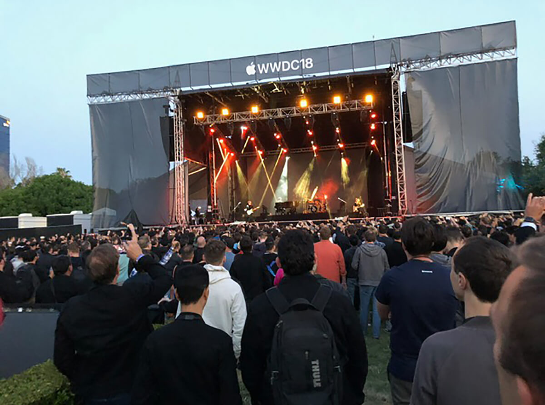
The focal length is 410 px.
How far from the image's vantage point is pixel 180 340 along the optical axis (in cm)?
207

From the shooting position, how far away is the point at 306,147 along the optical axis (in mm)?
26984

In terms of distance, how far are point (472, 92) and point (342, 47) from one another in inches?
230

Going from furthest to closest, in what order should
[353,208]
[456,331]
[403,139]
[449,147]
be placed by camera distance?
[353,208] > [403,139] > [449,147] > [456,331]

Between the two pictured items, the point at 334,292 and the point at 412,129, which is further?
the point at 412,129

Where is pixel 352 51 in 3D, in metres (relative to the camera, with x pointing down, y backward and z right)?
(-6.29, -17.00, 3.31)

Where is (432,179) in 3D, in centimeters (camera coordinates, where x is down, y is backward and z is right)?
(-97, -1750, 683)

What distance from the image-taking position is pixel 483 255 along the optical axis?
5.82 ft

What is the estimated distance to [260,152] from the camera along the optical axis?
27.3 m

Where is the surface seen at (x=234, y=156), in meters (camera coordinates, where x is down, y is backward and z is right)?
(-3.04, -26.81, -2.52)

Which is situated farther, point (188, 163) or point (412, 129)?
point (188, 163)

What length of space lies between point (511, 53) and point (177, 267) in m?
17.6

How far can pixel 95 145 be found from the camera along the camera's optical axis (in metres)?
20.0

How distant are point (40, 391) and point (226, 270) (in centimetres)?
159

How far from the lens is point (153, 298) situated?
8.80 ft

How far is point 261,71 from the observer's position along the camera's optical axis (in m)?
17.7

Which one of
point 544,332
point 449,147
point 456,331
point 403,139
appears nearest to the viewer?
point 544,332

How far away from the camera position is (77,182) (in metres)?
36.6

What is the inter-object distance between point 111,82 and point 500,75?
17150 millimetres

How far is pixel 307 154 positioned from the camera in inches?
1080

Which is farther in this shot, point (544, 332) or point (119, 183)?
point (119, 183)

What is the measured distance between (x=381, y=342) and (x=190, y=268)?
441 centimetres

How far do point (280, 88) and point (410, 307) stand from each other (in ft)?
56.2
